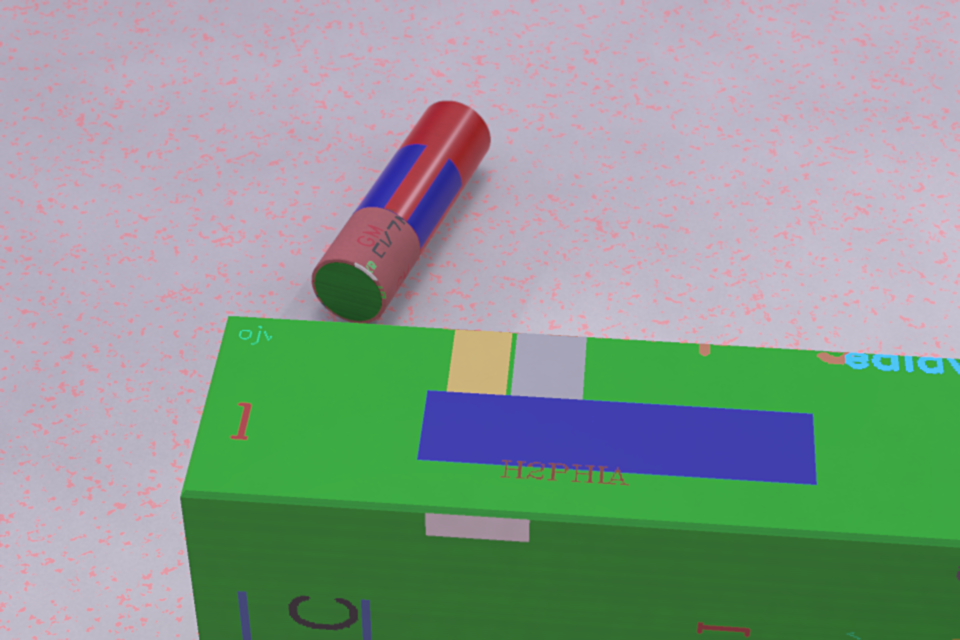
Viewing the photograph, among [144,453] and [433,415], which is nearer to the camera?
[433,415]

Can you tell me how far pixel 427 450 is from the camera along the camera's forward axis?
1.022ft

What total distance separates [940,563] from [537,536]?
0.059 m

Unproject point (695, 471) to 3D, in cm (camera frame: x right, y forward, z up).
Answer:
(3.2, 30.8, -2.3)

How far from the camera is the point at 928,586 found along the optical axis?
30.4 cm

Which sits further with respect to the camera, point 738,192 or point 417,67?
point 417,67

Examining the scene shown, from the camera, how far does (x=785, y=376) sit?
32.4 cm

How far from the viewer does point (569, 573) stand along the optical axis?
12.16 inches

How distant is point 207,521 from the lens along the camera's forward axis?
1.010ft

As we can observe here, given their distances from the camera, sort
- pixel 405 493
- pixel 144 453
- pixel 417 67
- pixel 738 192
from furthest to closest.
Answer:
1. pixel 417 67
2. pixel 738 192
3. pixel 144 453
4. pixel 405 493

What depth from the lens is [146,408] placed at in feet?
1.447

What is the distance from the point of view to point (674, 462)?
0.310m

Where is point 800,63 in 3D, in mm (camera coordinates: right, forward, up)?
(84, 540, 68)

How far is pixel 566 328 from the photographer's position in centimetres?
46.1

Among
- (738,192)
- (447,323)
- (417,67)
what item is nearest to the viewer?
(447,323)

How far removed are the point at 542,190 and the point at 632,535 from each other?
0.206m

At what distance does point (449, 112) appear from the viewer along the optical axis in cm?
49.1

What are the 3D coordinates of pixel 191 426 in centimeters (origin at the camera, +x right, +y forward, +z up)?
(-6.2, 43.7, -2.3)

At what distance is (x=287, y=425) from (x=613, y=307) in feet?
0.537

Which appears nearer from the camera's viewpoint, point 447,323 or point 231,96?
point 447,323

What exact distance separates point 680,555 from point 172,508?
0.485ft

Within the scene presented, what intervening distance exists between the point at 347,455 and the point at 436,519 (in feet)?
0.058
